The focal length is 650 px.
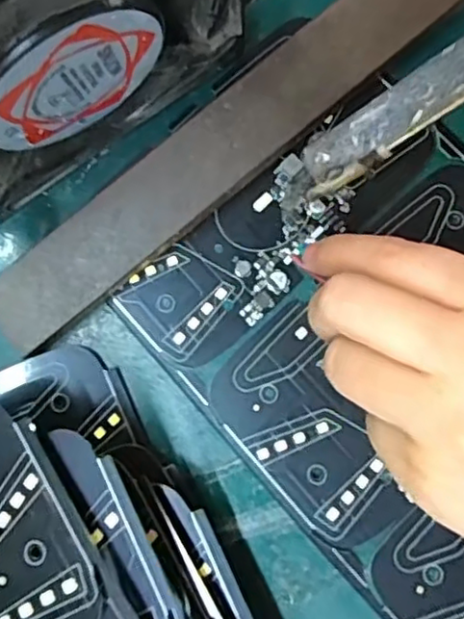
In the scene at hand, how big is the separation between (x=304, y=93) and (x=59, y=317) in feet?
0.388

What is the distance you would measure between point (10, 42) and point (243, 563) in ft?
0.615

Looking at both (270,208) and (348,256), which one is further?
(270,208)

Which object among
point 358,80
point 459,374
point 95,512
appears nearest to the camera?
point 459,374

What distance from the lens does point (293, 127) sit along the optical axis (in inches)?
9.02

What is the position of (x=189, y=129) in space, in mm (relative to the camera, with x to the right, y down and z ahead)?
(-15, -65, 227)

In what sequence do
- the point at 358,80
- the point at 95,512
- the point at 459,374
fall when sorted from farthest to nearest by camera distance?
1. the point at 358,80
2. the point at 95,512
3. the point at 459,374

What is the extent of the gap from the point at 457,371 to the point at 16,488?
0.131 metres

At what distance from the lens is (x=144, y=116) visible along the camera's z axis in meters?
0.240

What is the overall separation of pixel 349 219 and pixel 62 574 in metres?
0.150

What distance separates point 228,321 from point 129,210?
0.179 ft

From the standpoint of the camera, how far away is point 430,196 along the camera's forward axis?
0.240 meters

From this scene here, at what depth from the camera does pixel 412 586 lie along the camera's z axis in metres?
0.242

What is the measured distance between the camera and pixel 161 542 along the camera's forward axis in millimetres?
217

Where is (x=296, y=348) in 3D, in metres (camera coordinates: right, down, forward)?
(0.023, 0.013, 0.242)

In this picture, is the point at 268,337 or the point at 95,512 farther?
the point at 268,337

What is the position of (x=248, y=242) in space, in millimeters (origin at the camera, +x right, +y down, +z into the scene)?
(6, -26, 242)

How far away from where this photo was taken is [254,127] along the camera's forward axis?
0.748 feet

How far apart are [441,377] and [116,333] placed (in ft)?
0.397

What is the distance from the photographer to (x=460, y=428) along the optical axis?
0.173m

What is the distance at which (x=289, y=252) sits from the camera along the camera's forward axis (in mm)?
242

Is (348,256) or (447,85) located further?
(348,256)

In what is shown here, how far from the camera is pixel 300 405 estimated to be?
0.797ft
